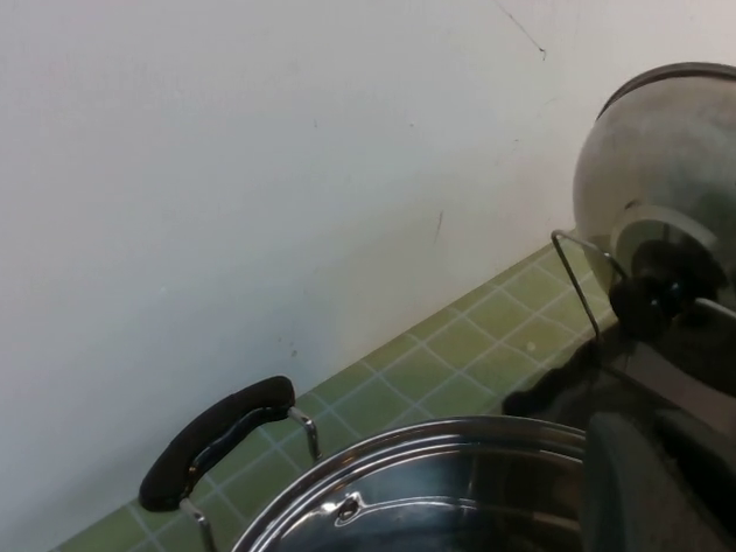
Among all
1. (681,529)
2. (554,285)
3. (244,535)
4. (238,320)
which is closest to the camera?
(681,529)

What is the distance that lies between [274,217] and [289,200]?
0.048 feet

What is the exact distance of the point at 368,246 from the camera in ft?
1.70

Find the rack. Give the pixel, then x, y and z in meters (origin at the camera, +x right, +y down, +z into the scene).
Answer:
[553,386], at (0.144, 0.086, 0.550)

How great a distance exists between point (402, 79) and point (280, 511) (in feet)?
0.92

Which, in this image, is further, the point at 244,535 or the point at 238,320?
the point at 238,320

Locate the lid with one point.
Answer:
(658, 148)

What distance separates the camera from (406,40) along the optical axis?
1.470 ft

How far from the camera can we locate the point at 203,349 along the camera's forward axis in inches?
17.98

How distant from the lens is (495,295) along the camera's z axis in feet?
2.16

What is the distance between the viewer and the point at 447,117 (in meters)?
0.51

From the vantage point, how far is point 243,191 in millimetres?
418

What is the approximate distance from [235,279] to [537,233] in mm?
336

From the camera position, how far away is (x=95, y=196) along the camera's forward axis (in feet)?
1.17

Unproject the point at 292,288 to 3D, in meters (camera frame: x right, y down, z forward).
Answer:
(-0.052, 0.009, 0.485)

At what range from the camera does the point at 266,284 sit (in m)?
0.47

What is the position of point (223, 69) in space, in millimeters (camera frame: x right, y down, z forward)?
(-76, -108, 372)

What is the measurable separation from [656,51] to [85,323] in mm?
551

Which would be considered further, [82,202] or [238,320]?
[238,320]
